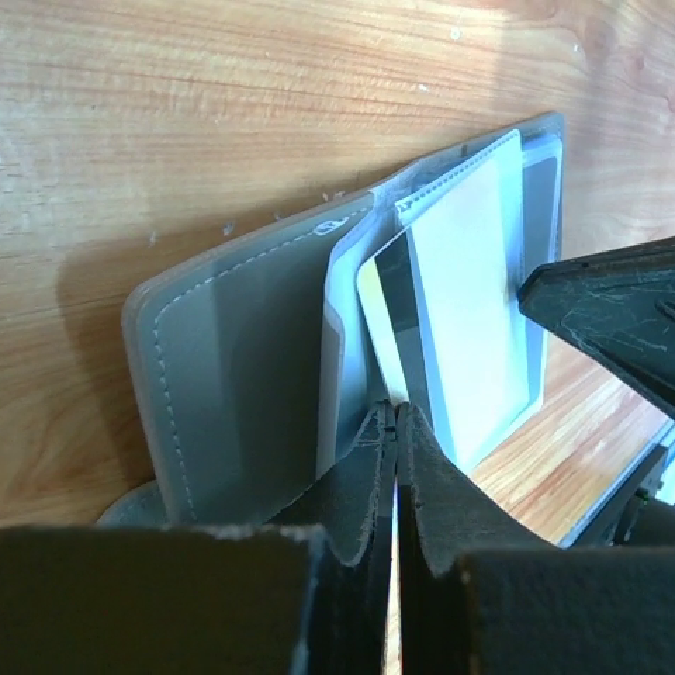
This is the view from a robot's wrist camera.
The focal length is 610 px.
1. Checking alignment with the wallet: does the arm go left or right?
left
